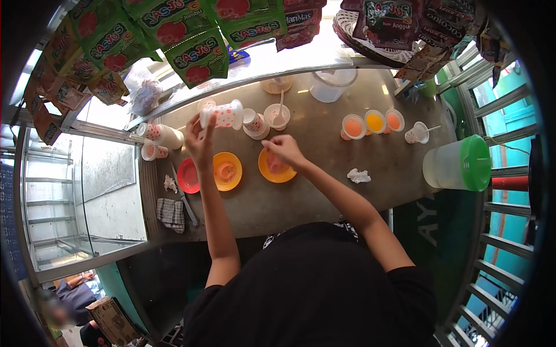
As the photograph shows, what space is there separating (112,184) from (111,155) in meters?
0.14

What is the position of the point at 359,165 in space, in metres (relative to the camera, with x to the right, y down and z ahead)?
(0.280, -0.042, 0.512)

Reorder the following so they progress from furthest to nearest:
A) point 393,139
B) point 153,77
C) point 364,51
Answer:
point 393,139 > point 153,77 > point 364,51

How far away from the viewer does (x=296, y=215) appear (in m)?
0.53

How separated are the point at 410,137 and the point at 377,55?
327mm

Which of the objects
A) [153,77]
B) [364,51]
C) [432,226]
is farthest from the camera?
[432,226]

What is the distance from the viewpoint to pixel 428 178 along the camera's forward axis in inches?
17.39

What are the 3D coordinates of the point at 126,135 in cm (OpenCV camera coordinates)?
(-46.8, -14.1, 42.4)

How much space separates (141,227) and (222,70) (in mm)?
597

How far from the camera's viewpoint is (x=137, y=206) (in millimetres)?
507

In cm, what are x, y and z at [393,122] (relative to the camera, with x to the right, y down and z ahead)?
(38.2, -17.6, 43.7)

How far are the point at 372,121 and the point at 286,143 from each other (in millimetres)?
266

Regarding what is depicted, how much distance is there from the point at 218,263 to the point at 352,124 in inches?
19.21

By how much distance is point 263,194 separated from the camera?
54.9 centimetres

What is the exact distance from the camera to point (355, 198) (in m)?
0.36

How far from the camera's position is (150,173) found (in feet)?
1.89

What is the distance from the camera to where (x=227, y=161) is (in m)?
0.57

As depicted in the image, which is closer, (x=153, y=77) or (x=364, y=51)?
(x=364, y=51)

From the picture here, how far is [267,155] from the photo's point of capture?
1.781ft

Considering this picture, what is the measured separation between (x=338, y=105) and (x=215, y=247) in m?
0.55

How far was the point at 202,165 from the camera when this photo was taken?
34.8 cm

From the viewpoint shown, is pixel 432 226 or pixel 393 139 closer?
pixel 393 139
